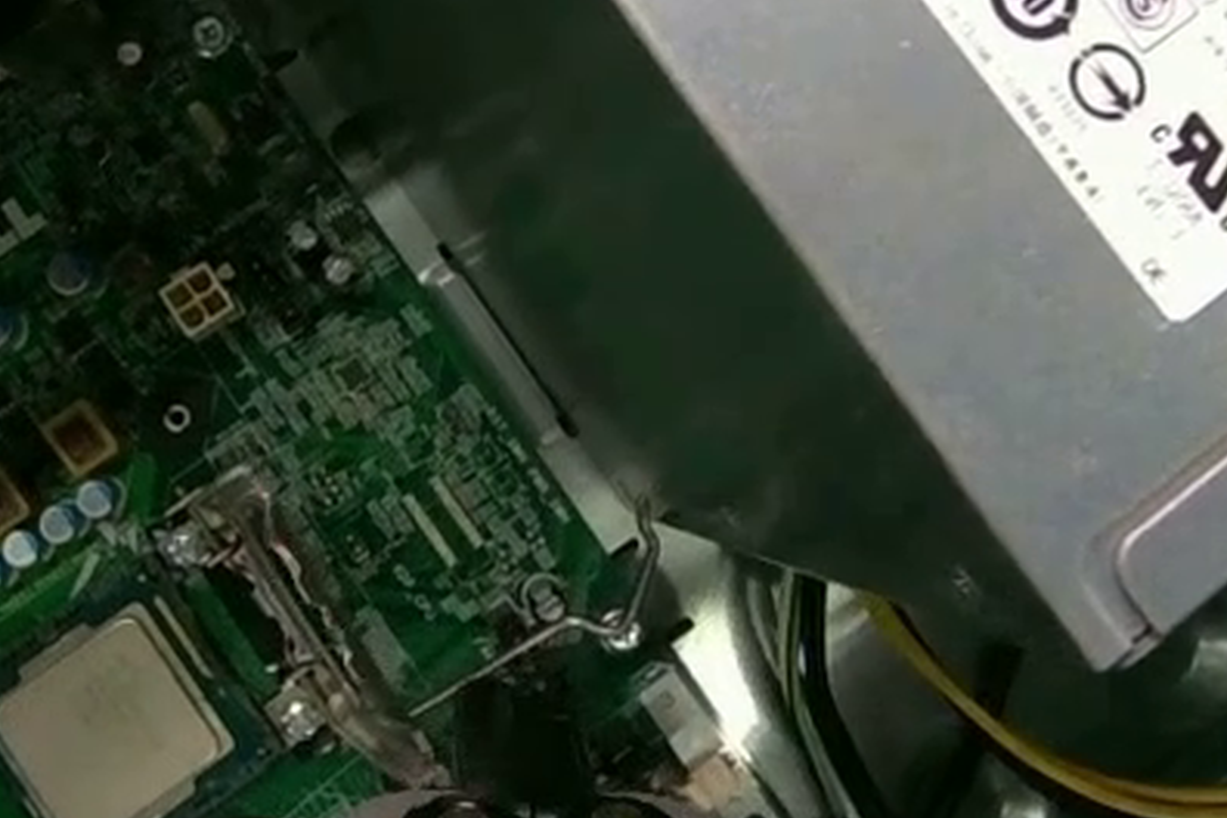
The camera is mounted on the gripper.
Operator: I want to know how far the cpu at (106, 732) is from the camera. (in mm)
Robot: 205 millimeters
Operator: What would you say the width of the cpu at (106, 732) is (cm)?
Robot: 3.3 centimeters
